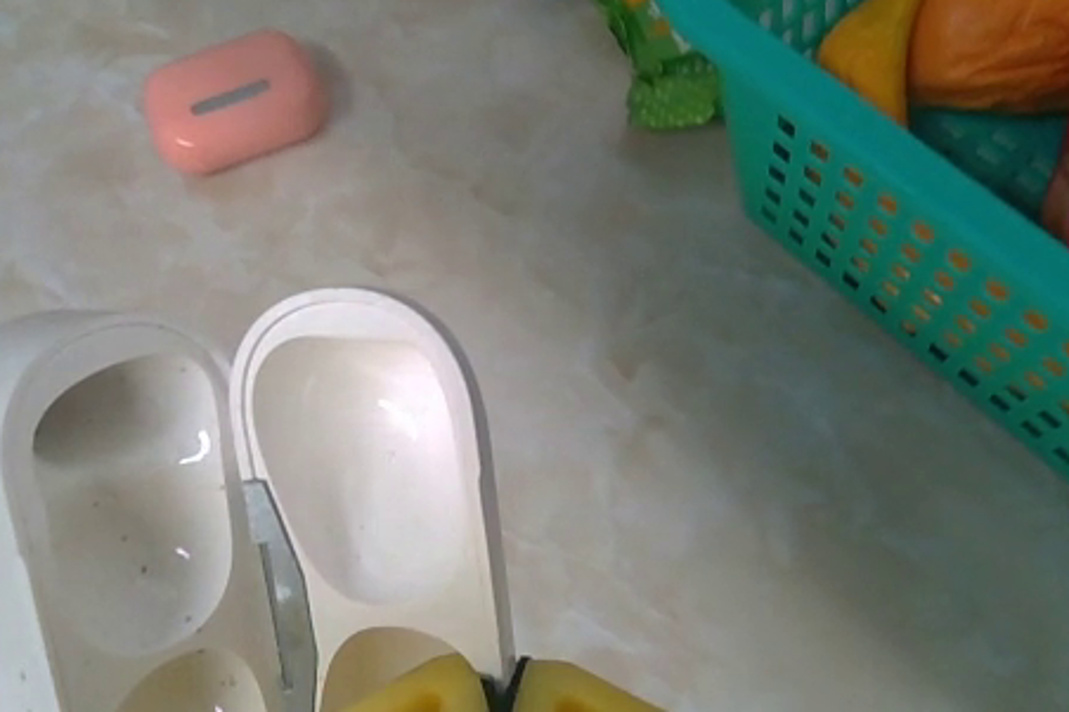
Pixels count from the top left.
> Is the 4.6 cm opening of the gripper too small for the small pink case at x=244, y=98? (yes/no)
yes
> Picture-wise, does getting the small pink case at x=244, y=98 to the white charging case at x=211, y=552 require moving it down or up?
down
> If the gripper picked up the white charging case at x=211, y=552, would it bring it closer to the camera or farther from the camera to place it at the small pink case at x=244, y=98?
farther
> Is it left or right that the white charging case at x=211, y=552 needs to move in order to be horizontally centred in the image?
right
